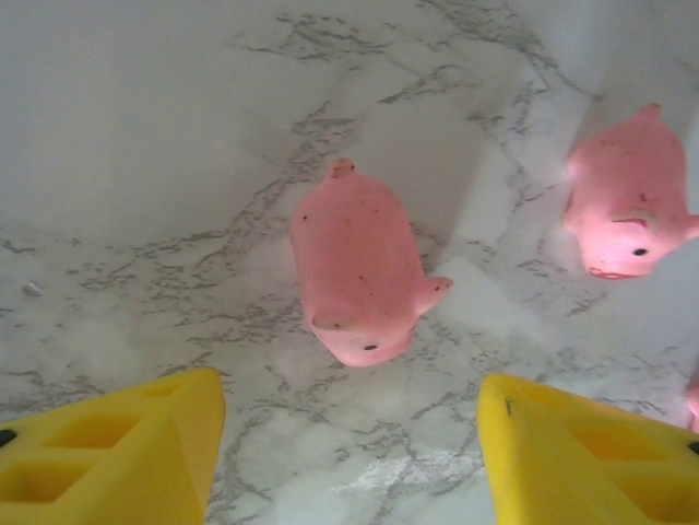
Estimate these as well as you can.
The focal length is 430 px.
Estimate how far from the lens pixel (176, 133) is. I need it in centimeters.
10.9 cm
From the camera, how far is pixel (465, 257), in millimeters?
128 mm
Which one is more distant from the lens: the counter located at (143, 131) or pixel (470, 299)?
pixel (470, 299)
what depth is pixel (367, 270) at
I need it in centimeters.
9.5 cm
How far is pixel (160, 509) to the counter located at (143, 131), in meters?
0.085 m
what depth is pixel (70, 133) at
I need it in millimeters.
103 mm
